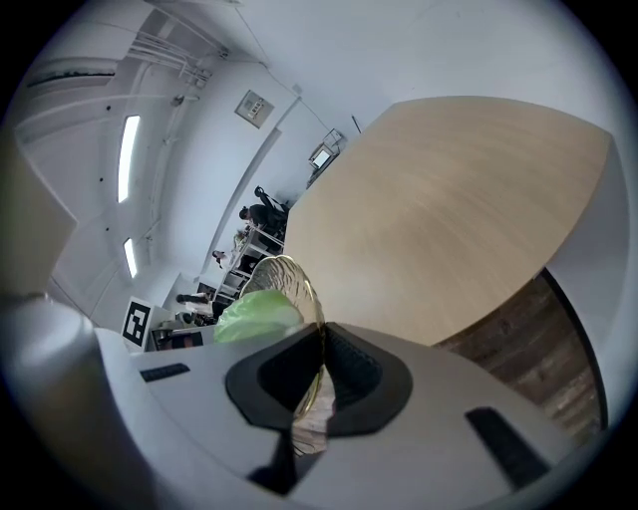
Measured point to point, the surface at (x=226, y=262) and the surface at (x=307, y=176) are 2.58 metres apart.
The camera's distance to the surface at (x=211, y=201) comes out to 2.78 metres.
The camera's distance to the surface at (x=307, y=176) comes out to 2.80 metres.
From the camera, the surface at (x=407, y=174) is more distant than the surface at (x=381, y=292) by 0.08 metres.
